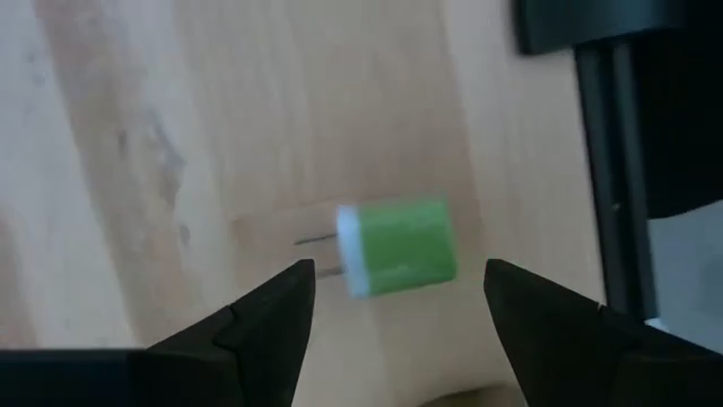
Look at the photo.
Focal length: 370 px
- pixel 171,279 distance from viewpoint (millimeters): 137
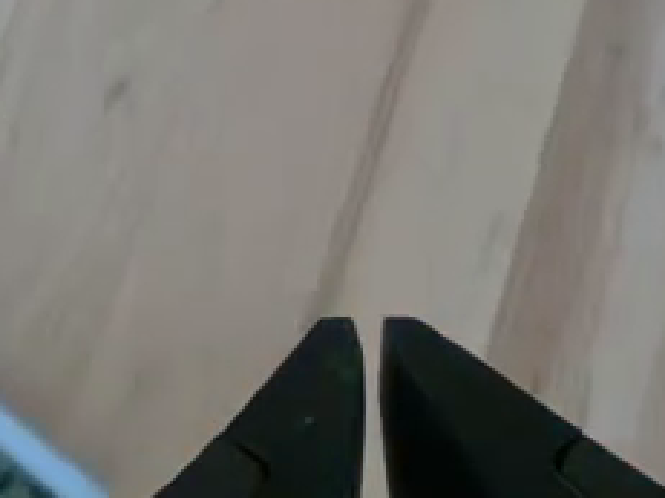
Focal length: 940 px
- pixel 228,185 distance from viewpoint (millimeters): 226
